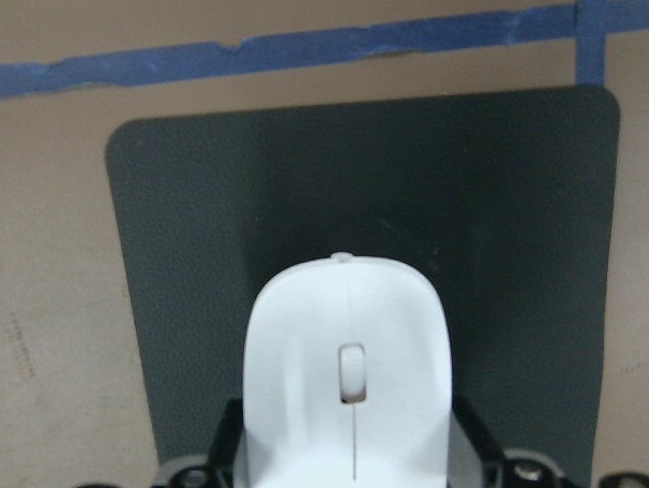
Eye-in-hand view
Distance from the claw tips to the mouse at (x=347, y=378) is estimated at 32 mm.
